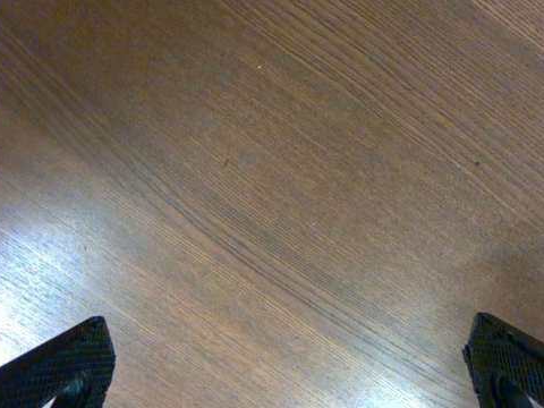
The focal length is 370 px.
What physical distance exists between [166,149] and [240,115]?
0.229 feet

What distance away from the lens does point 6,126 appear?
13.06 inches

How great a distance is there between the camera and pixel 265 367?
33.2 centimetres

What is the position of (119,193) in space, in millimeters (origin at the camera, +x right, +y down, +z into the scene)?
(-131, -9, 326)

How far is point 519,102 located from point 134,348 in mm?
389

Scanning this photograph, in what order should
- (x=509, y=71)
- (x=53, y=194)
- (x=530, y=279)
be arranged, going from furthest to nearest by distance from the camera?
(x=53, y=194)
(x=530, y=279)
(x=509, y=71)

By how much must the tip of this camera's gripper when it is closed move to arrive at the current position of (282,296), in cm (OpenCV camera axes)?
(0.5, 4.6, 22.3)

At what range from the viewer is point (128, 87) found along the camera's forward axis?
0.310 meters

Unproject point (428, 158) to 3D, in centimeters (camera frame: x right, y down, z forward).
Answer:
(12.4, -3.6, 28.2)

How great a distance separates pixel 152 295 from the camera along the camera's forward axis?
0.337 metres

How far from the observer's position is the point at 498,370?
79 mm

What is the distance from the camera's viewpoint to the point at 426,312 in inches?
11.87

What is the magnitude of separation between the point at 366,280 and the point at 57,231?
0.277 m

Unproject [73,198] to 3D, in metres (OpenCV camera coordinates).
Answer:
(-0.174, -0.004, 0.333)

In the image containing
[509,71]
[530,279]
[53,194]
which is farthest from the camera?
[53,194]

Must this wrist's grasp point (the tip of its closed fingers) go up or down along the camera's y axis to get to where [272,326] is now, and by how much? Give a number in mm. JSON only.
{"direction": "down", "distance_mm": 74}

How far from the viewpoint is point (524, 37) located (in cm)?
25.9

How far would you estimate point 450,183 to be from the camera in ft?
0.927

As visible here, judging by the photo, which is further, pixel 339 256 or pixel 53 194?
pixel 53 194

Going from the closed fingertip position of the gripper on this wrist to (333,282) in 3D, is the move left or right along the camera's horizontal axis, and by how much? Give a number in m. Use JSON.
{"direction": "right", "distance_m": 0.048}

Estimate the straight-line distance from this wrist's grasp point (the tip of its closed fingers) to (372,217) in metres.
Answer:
0.216

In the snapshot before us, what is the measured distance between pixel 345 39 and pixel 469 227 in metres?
0.178

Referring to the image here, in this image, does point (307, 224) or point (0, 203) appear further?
point (0, 203)

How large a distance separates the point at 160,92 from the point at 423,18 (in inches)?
8.40

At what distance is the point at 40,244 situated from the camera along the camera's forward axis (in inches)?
13.60

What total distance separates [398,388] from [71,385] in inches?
12.09

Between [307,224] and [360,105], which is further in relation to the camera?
[307,224]
